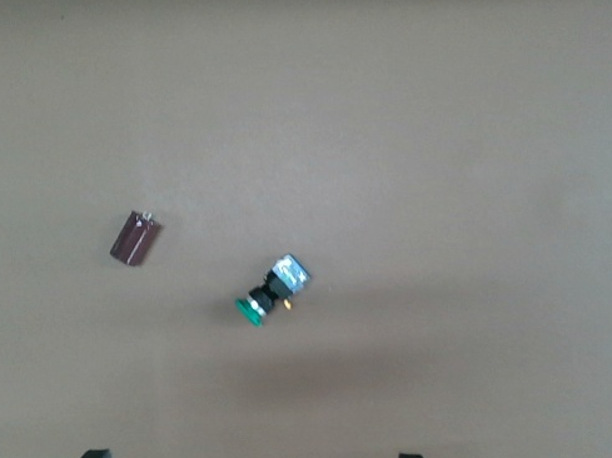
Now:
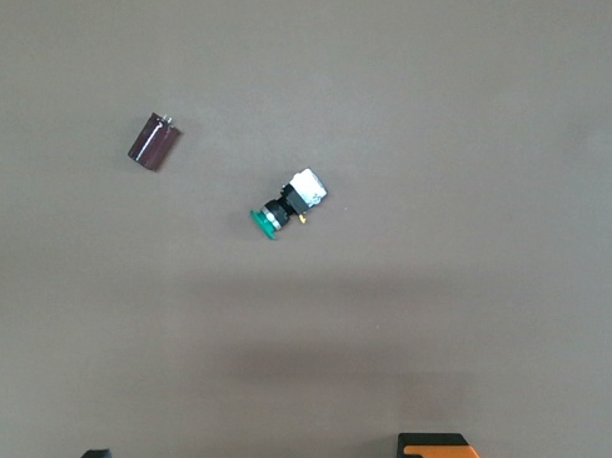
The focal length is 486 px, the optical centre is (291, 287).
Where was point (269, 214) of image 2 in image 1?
[253, 302]
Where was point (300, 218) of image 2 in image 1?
[285, 303]
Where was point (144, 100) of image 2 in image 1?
[124, 198]
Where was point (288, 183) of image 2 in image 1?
[270, 269]
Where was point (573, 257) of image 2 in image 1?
[561, 319]
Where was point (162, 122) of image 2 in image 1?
[141, 220]
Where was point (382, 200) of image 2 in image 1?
[365, 278]
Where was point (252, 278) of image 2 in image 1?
[241, 364]
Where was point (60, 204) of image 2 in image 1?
[45, 304]
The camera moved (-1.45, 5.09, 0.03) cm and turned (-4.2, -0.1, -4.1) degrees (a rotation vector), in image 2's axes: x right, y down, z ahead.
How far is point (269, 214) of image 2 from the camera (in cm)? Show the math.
Match in image 1: (253, 302)
Lens distortion: small
Without the rotation = (253, 302) rotated by (4.2, 0.1, 4.1) degrees = (254, 264)
Shift in y = 264 - 214 = 50 px
Pixels from centre = 264 - 287 = -23 px
Depth = (focal length × move down - pixels from centre × move ahead) / shift = (486 × 5.09 - (-23) × 0.03) / 50 = (2473.74 - (-0.69)) / 50 = 2474.43 / 50 = 49.5 cm
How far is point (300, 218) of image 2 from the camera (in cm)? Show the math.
Match in image 1: (285, 303)
Lens distortion: small
Without the rotation = (285, 303) rotated by (4.2, 0.1, 4.1) degrees = (286, 267)
Shift in y = 267 - 218 = 49 px
Pixels from centre = 267 - 287 = -20 px
Depth = (focal length × move down - pixels from centre × move ahead) / shift = (486 × 5.09 - (-20) × 0.03) / 49 = (2473.74 - (-0.6)) / 49 = 2474.34 / 49 = 50.5 cm
